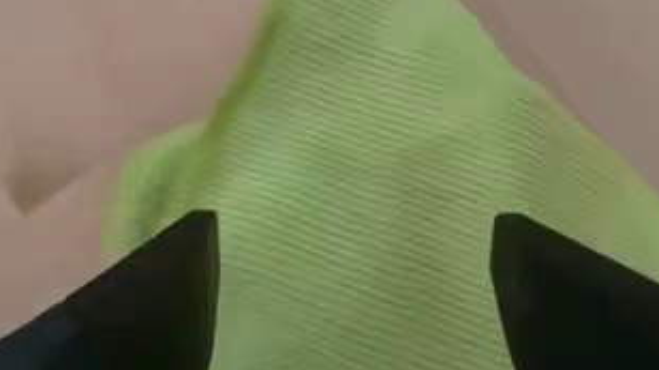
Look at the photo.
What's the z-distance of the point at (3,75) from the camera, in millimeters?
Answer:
198mm
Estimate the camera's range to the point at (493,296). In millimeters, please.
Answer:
167mm
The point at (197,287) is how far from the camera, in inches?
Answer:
3.4in
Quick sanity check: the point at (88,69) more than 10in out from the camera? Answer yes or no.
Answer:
no
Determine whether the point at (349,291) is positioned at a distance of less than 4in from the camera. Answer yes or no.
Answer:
no
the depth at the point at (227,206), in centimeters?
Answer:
16.6cm
